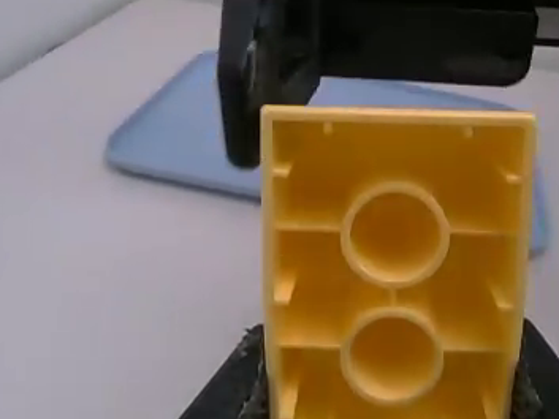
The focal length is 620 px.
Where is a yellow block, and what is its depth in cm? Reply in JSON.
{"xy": [393, 285], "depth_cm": 7.6}
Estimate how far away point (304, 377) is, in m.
0.078
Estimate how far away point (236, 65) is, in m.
0.072
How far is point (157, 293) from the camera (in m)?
0.395
